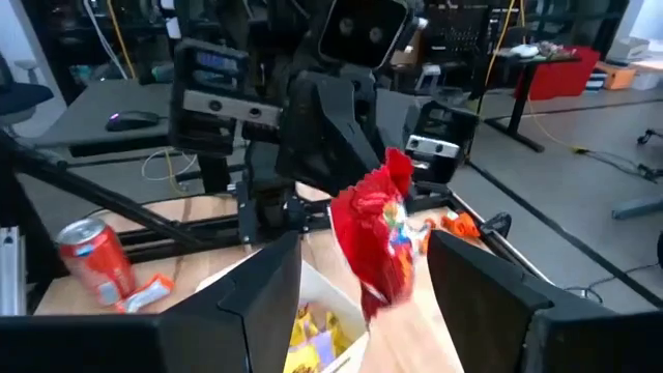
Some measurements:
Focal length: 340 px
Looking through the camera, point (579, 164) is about 2.73 m away.
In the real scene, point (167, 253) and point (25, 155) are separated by 0.24 m, point to point.
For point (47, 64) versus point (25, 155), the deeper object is point (47, 64).
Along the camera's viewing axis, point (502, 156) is 2.84 m out.
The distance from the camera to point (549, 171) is 2.63 m.
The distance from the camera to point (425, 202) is 0.71 m.
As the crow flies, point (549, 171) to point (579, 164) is 0.33 m.
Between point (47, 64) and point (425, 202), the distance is 3.32 m.
